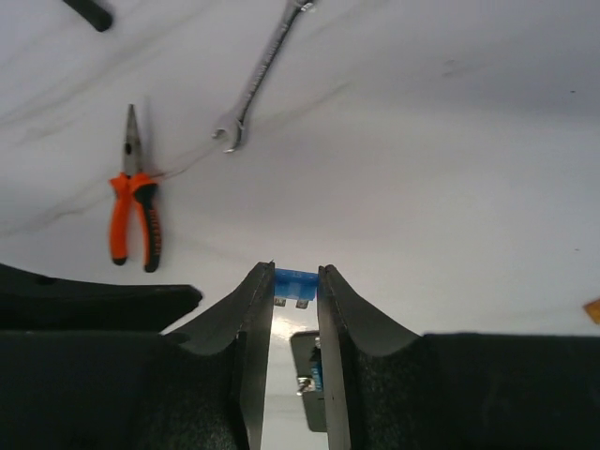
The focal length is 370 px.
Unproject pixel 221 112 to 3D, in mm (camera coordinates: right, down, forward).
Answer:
(-71, -102, 324)

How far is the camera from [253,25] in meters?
0.302

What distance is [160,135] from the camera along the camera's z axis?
355 millimetres

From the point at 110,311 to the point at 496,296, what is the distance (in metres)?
0.242

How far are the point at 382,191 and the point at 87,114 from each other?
330mm

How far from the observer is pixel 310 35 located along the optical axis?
28.4cm

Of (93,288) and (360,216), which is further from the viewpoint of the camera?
(360,216)

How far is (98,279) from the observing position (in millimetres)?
420

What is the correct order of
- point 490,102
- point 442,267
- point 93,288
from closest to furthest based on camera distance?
point 93,288
point 490,102
point 442,267

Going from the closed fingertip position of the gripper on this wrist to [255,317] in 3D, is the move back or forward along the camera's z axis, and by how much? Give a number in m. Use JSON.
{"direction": "back", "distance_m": 0.058}

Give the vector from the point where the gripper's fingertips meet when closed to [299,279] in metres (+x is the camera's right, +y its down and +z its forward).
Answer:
(0.004, 0.003, 0.000)

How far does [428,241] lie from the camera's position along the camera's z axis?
10.47 inches

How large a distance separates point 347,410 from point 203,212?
0.304 m

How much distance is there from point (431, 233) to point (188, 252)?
0.224 metres

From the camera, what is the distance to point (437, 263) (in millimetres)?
265

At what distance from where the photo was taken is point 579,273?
0.232m

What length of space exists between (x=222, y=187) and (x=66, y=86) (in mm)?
237

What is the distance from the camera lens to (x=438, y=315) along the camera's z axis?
269 mm

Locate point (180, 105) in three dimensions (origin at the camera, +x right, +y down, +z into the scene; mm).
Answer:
(-114, -114, 342)

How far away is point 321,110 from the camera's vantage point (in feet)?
0.942

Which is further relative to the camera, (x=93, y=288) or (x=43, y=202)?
(x=43, y=202)

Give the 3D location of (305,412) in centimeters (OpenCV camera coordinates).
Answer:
(0.2, 16.3, 32.4)

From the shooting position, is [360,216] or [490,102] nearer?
[490,102]

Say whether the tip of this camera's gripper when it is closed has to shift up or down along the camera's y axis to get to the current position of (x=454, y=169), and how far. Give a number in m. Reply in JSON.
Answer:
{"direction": "up", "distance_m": 0.058}

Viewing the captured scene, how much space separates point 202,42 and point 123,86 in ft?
0.345

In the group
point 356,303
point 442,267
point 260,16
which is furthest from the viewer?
point 260,16

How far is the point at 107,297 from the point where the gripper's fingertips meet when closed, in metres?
0.105
